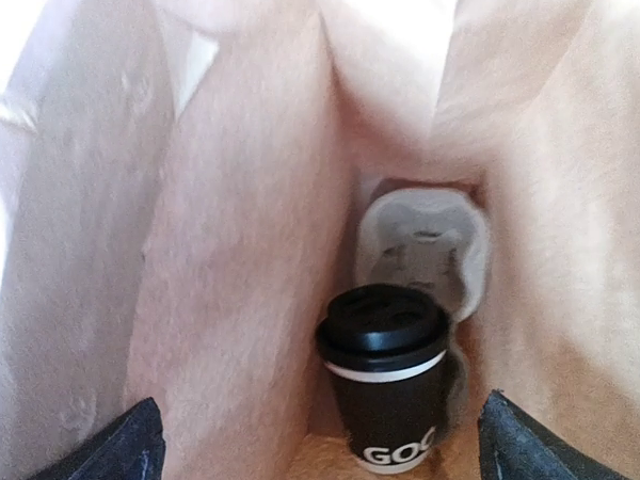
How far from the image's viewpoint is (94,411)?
7.0 cm

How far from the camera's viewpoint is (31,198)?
0.05 meters

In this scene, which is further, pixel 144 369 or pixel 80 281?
pixel 144 369

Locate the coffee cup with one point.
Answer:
[390,390]

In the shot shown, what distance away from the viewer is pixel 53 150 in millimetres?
57

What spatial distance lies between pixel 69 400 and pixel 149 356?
0.091ft

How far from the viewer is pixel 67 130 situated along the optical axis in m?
0.06

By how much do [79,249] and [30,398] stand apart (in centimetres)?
3.3

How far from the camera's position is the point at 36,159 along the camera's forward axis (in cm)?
5.4

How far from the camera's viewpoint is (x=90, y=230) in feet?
0.22

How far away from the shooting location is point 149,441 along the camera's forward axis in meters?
0.08

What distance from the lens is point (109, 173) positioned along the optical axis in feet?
0.23

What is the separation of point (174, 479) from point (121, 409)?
0.135 ft

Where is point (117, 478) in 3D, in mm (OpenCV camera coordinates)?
(-50, 59, 68)

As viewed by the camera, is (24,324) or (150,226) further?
(150,226)

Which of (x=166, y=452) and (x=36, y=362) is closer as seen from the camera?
(x=36, y=362)

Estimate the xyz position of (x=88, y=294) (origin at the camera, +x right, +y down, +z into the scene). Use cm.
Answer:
(-5.1, 1.2, 6.9)

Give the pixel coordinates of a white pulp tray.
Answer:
[422, 242]

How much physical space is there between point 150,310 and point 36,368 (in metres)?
0.04
